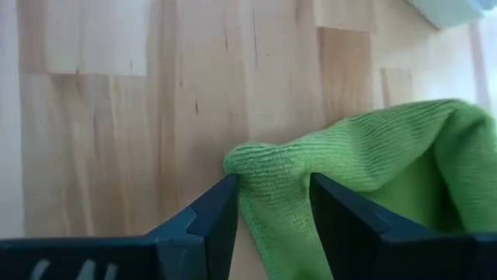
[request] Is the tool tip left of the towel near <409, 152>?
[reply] Yep.
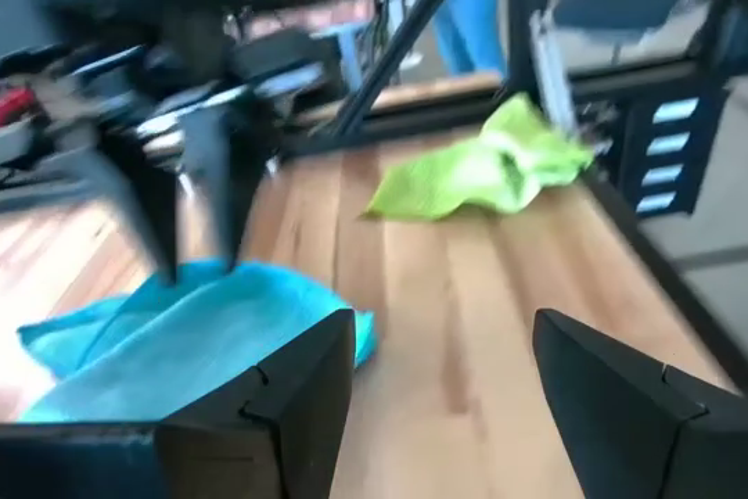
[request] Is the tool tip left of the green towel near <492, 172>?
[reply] Yep.
